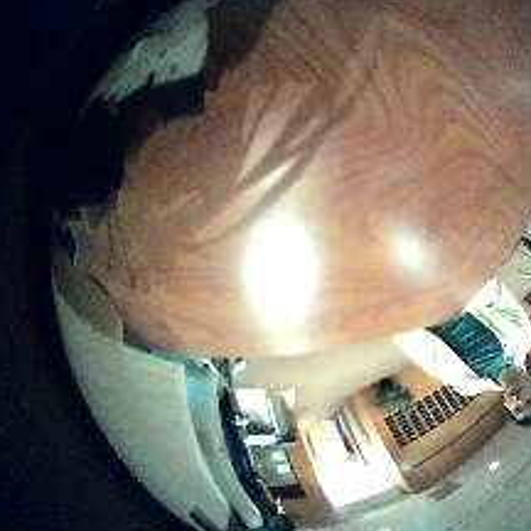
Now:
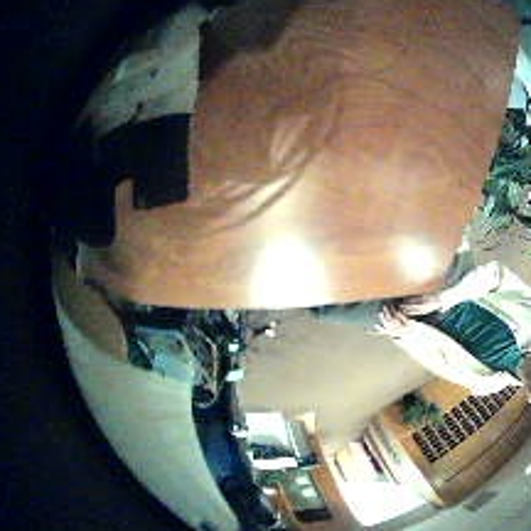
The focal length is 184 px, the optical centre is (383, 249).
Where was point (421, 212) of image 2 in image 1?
[471, 269]
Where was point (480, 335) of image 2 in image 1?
[472, 344]
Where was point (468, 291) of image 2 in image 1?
[470, 306]
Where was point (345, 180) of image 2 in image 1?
[430, 255]
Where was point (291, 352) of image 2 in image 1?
hidden
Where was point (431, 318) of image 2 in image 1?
[433, 326]
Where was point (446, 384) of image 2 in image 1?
[422, 373]
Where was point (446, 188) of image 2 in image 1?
[494, 249]
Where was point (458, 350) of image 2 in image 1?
[449, 354]
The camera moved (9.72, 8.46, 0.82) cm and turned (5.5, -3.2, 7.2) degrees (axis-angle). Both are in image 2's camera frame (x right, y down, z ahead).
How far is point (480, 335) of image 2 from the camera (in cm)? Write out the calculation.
Match in image 1: (472, 344)
Lens distortion: too large to triangulate
Depth by eye ≈ 61.7 cm
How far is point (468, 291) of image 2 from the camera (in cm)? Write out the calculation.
Match in image 1: (470, 306)
Lens distortion: too large to triangulate
Depth by eye ≈ 62.8 cm
